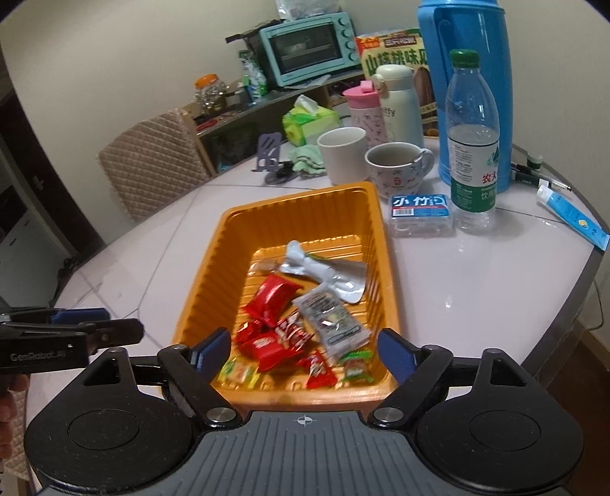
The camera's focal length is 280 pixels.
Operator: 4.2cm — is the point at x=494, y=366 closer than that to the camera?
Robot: No.
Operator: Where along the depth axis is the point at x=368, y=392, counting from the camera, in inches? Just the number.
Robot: 7.0
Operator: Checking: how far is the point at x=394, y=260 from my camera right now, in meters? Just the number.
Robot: 0.346
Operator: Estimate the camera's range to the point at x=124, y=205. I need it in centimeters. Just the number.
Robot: 111.1
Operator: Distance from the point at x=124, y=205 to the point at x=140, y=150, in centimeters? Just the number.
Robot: 26.4
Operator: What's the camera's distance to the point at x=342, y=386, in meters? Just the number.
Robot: 0.247
